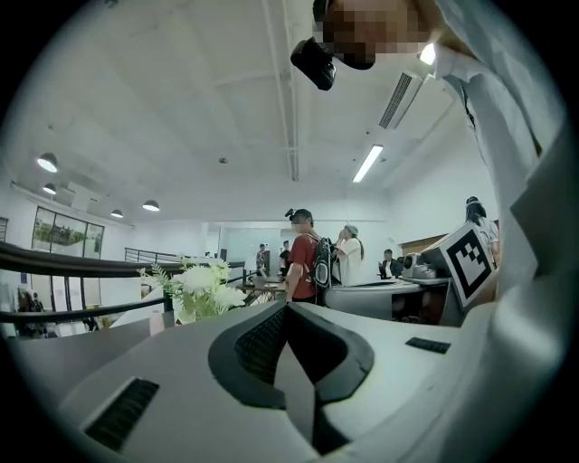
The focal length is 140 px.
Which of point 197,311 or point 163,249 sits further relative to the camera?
point 163,249

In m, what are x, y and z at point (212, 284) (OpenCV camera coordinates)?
(-0.153, 0.103, 0.237)

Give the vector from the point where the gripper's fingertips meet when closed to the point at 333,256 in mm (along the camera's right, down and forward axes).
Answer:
(347, 147, 967)

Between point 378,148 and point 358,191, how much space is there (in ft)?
6.64

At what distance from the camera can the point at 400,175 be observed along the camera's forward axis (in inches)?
118.96

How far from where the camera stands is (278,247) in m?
4.95

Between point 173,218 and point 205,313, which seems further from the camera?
point 173,218

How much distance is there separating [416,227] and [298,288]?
349.5 centimetres

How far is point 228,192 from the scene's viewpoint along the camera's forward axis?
3847 mm

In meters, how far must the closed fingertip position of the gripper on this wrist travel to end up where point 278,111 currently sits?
2.89

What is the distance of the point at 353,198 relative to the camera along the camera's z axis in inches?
149.20

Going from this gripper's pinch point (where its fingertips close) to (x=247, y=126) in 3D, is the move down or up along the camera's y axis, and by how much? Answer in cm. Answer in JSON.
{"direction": "up", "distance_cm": 216.8}

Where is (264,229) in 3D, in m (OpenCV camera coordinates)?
(-0.955, -0.104, 5.086)

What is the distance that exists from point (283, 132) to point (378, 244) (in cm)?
379.2

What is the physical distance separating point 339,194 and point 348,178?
607 millimetres

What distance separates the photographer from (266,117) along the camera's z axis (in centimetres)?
207.0

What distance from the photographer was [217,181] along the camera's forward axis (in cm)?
388.8

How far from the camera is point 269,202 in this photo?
150.25 inches

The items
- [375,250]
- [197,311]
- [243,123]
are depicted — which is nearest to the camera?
[197,311]

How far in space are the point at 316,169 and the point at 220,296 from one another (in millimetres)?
3902

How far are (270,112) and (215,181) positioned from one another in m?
2.82

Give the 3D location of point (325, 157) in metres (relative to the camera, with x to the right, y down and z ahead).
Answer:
(0.868, -1.831, 3.059)

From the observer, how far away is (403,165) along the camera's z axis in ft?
8.76

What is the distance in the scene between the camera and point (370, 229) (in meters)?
3.63

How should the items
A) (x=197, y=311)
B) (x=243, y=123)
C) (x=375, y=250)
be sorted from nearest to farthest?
(x=197, y=311) < (x=243, y=123) < (x=375, y=250)

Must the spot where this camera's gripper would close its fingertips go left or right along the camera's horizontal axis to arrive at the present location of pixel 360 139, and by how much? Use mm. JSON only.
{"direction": "right", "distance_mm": 1465}

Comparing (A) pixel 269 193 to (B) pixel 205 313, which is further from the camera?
(A) pixel 269 193
